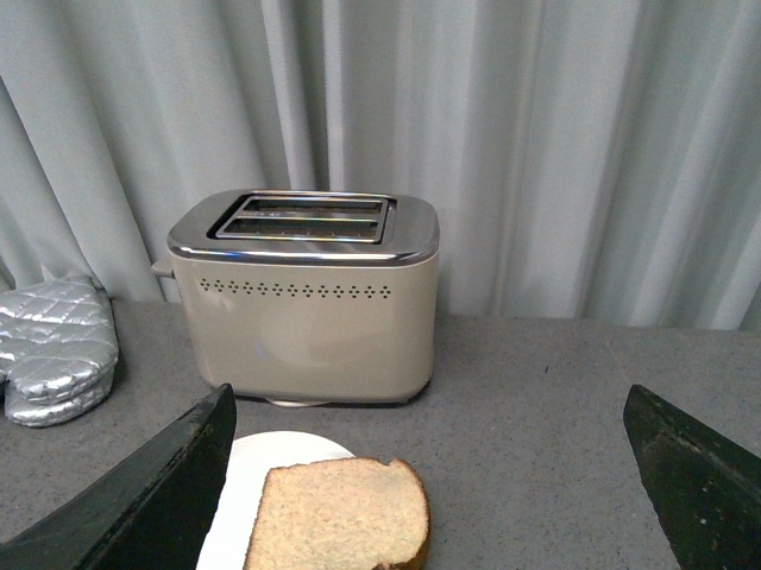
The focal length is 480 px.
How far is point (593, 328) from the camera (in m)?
0.616
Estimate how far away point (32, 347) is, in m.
0.539
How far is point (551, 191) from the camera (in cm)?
57.4
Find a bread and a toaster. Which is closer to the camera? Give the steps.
Bread: at (346, 514), depth ≈ 35.8 cm
Toaster: at (303, 298), depth ≈ 41.7 cm
Compare the depths: 35.8 < 41.7
Answer: bread
